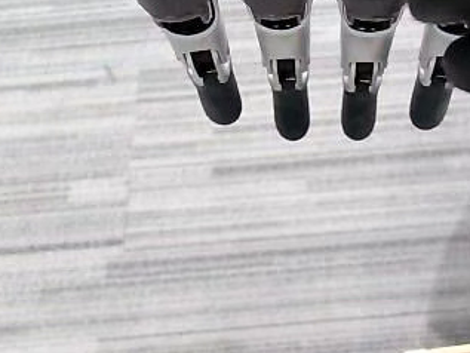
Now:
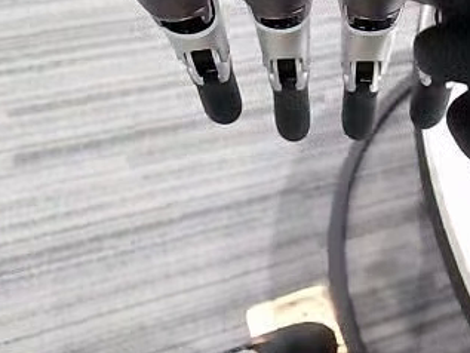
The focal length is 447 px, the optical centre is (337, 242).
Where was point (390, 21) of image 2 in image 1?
on the gripper
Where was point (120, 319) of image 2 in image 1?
[278, 334]
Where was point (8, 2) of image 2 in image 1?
[229, 34]
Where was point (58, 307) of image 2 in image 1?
[227, 311]
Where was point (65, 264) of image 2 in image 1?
[239, 272]
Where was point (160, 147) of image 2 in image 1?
[339, 176]
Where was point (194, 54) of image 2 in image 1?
on the gripper
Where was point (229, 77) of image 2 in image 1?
on the gripper
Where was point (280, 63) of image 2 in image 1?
on the gripper
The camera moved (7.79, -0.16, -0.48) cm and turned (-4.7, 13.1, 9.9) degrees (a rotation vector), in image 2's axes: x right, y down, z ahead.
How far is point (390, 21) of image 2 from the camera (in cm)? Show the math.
In image 1: it moves with the camera, so can't triangulate
Depth ~ 14.5 cm
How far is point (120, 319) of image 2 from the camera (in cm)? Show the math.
In image 1: (278, 334)
Lens distortion: small
Without the rotation = (278, 334) rotated by (4.7, -13.1, -9.9) degrees = (186, 318)
Disparity in x = 186 - 120 = 66 px
Pixels from centre = 186 - 337 = -151 px
Depth = (focal length * move right - pixels from centre * move ahead) / disparity = (447 * 7.79 - (-151) * (-0.48)) / 66 = (3482.13 - 72.48) / 66 = 3409.65 / 66 = 51.7 cm
